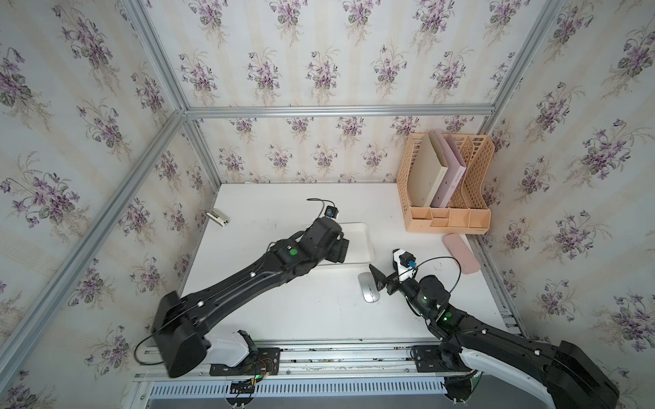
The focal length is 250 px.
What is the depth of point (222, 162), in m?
1.18
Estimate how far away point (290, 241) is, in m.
0.56
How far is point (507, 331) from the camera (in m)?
0.81
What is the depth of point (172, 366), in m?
0.40
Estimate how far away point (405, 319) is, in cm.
83.1
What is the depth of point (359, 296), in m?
0.88
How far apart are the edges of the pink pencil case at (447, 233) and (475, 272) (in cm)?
17.3
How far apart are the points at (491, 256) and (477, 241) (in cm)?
7.7
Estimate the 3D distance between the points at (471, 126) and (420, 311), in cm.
80.4
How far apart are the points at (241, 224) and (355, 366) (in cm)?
68.8
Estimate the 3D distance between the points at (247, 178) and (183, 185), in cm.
31.0
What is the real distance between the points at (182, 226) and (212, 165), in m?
0.33
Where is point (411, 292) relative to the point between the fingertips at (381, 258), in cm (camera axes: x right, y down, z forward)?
6.1, 7.1, -10.4
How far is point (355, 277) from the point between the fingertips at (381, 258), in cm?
17.7
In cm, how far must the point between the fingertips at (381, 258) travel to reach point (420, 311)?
18.9
